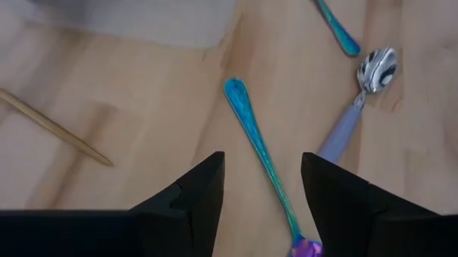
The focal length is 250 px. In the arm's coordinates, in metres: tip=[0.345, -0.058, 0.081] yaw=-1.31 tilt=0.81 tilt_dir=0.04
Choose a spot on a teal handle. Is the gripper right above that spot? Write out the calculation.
Teal handle: pixel (256, 139)
Going straight down, the gripper lands at: (233, 195)
Offset right in the picture ≈ 0.017 m
Offset up in the picture ≈ 0.044 m
Picture right, in the arm's axes = (cos(yaw), sin(yaw)) = (cos(-1.31), sin(-1.31)) = (0.258, -0.966)
Picture up, in the arm's axes = (-sin(yaw), cos(yaw)) = (0.966, 0.258)
Move = offset right × picture right + offset up × picture up = 0.017 × (0.258, -0.966) + 0.044 × (0.966, 0.258) = (0.047, -0.005) m
Goal = tip + move = (0.345, -0.058) + (0.047, -0.005) = (0.392, -0.063) m
Distance to move = √(0.047² + (-0.005)²) = 0.047 m
Lined up (within 0.02 m)? 0.047 ≥ 0.02, so no
